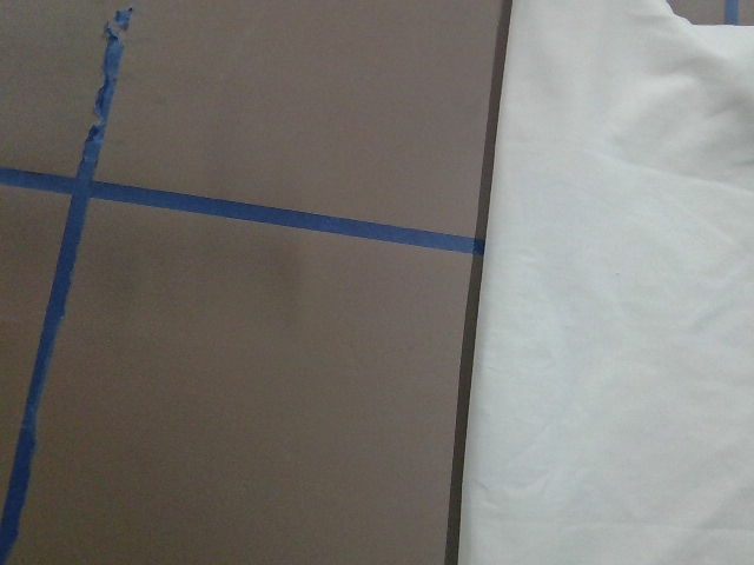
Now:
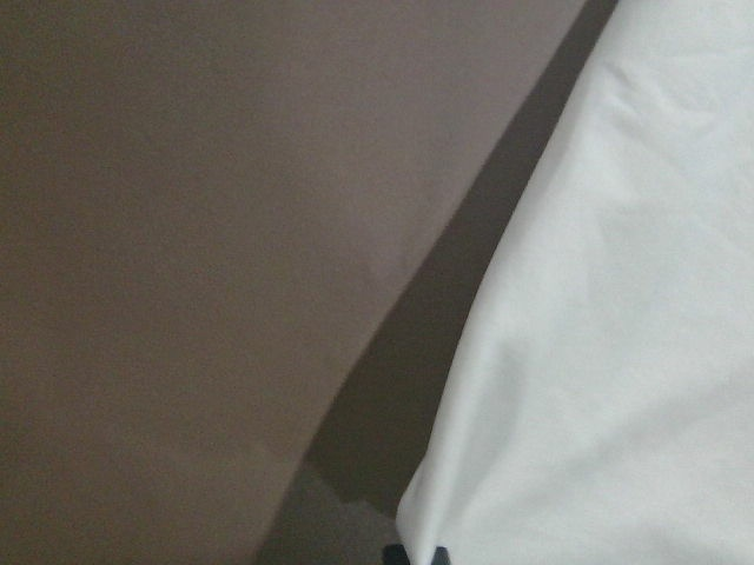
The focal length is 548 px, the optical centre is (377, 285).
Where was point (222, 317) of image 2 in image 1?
out of view
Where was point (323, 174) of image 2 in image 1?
out of view
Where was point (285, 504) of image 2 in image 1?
out of view
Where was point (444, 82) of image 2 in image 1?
[390, 525]
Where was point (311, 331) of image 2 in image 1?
out of view
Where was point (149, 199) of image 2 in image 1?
out of view
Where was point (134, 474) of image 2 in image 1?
out of view
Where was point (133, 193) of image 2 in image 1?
out of view
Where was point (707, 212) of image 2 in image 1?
[568, 522]
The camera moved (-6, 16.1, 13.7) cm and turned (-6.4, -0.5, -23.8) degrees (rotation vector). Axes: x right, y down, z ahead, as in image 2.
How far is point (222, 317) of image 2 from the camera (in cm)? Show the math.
Same point in image 1: out of view, so can't triangulate
Estimated depth ≈ 17.7 cm
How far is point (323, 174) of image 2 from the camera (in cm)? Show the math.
Same point in image 1: out of view, so can't triangulate
Estimated depth ≈ 17.9 cm
